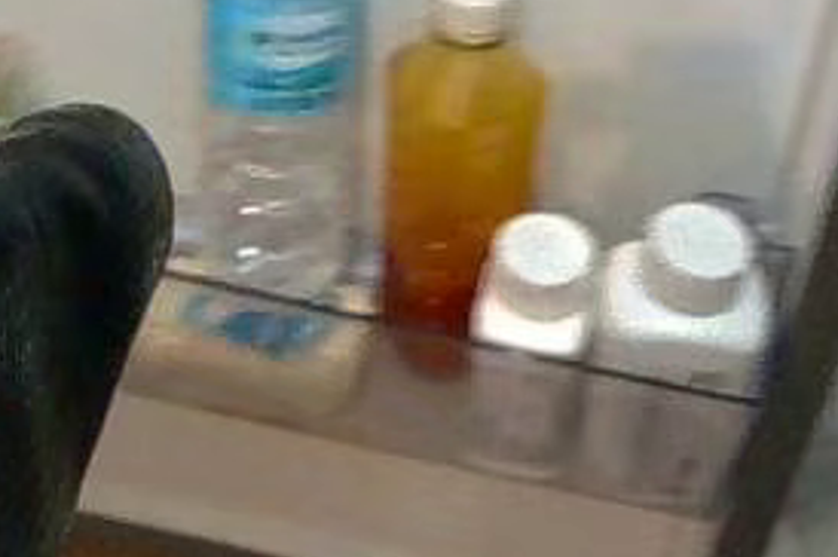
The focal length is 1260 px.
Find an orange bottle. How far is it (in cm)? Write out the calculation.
Position in the image: (457, 151)
Opposite edges: (383, 151), (539, 151)
Size in the image = 539 - 383 = 156 px
Actual size ≈ 6.3 cm
Depth = focal length · actual size / size in the image = 1260 · 6.3 / 156 = 50.9 cm
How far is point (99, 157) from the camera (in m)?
0.092
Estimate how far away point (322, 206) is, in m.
0.537
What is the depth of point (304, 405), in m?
0.541
